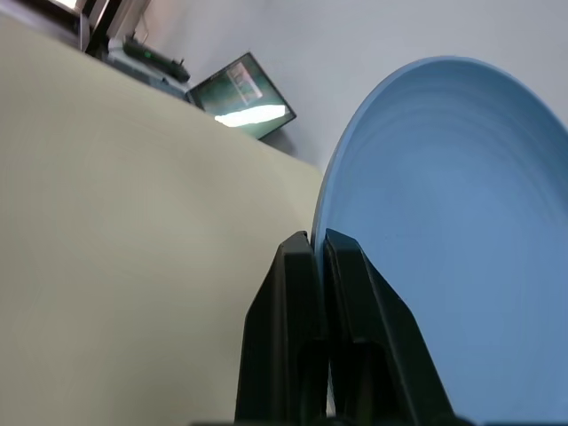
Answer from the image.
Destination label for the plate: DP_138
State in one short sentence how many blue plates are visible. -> There is one blue plate.
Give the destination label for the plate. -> DP_138
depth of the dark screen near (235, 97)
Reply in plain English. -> 90.3 cm, roughly.
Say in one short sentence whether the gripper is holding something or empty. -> The gripper is holding something by its rim.
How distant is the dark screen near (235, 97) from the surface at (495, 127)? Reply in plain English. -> About 81.3 cm.
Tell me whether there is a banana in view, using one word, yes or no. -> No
